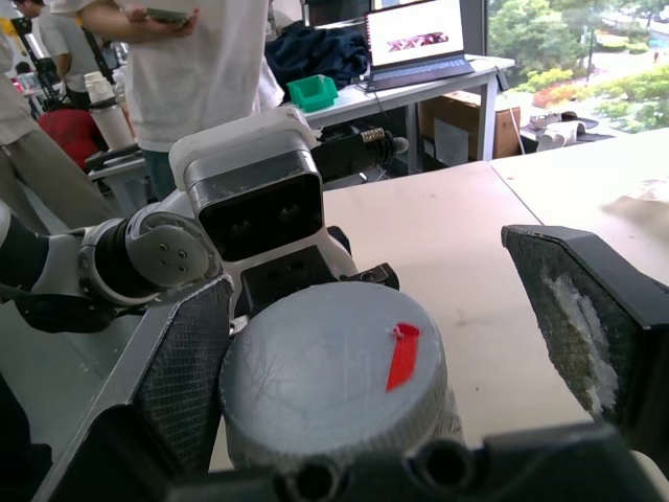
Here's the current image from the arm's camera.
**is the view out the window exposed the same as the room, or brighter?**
The view outside the window looks brighter and more washed out than the room.

**checking depth order, the surface at (266, 115) or the surface at (385, 100) nearer the camera?**
the surface at (266, 115)

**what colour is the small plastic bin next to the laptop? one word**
Green

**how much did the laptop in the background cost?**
Can't tell, nothing in the photo shows what the laptop cost.

**Using depth, how far is the laptop @ (413, 41) from the surface at (266, 115)?**
1.379 metres

